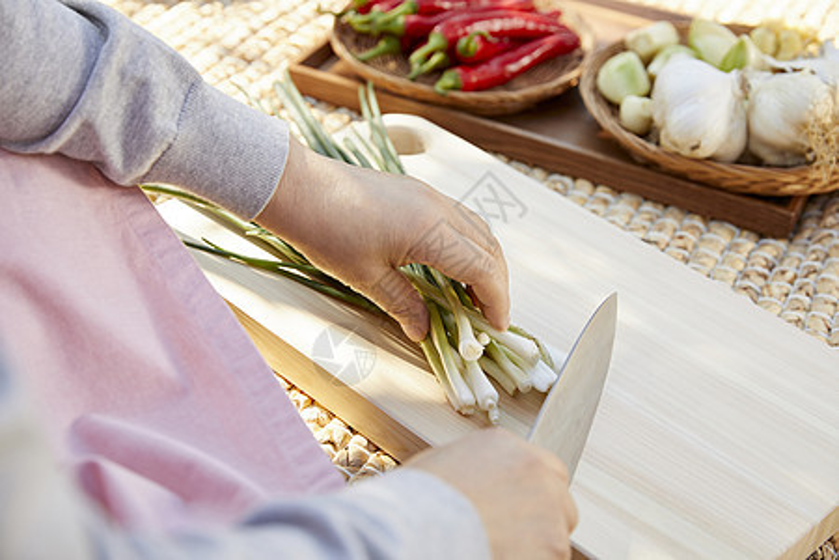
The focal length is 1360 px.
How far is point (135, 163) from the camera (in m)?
0.630
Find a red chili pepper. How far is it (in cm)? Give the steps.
Pixel: (483, 25)
Opposite edges: (411, 55), (552, 15)
Apparent span = √((552 - 411)² + (55 - 15)²) = 147 px
True span ≈ 10.8 cm
Depth = focal length × true span / apparent span = 1360 × 10.8 / 147 = 99.9 cm
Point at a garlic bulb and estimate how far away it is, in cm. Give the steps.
Pixel: (700, 111)
Opposite edges: (668, 64), (735, 159)
Apparent span = √((735 - 668)² + (159 - 64)²) = 116 px
True span ≈ 7.1 cm
Depth = focal length × true span / apparent span = 1360 × 7.1 / 116 = 83.2 cm
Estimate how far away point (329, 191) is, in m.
0.654
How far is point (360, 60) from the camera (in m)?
0.982
